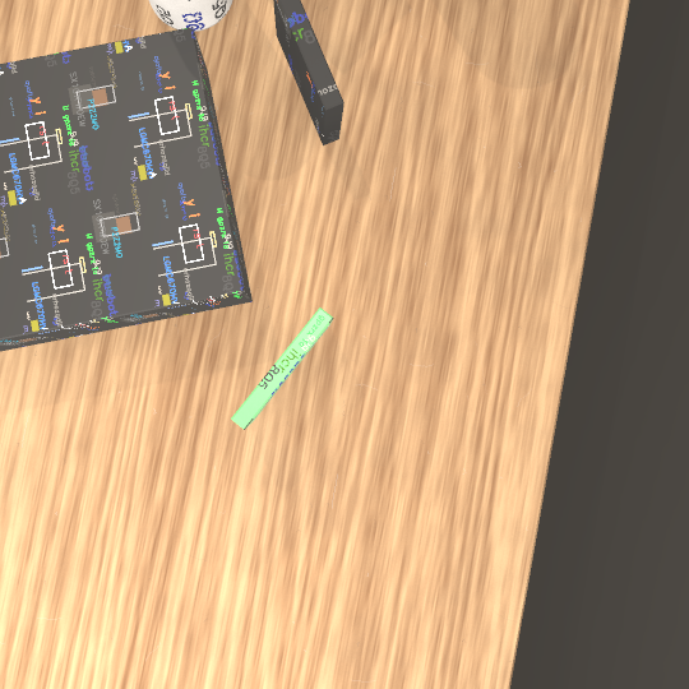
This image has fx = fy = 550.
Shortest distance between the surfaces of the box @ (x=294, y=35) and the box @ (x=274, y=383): 0.105 m
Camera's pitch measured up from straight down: 5°
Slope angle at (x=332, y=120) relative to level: 90°
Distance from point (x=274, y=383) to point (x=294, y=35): 0.185 m
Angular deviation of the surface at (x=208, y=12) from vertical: 0°
